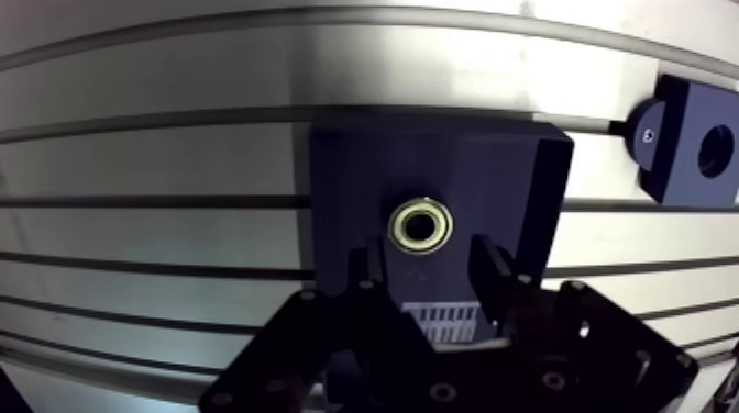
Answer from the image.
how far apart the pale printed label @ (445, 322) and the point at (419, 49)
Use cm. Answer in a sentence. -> The real-world distance between the pale printed label @ (445, 322) and the point at (419, 49) is approximately 16.8 centimetres.
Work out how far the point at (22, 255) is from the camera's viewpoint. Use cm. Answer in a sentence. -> Relative to the camera, the point at (22, 255) sits at a depth of 26.4 centimetres.
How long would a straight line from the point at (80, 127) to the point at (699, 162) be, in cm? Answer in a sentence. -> A straight line from the point at (80, 127) to the point at (699, 162) would be 39.1 centimetres long.
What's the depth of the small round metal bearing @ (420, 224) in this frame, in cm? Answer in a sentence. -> By my estimate, the small round metal bearing @ (420, 224) is 22.1 centimetres from the camera.
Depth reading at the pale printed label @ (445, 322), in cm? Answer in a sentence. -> The pale printed label @ (445, 322) is at a depth of 26.2 centimetres.
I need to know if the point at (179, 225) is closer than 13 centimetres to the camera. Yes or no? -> No.
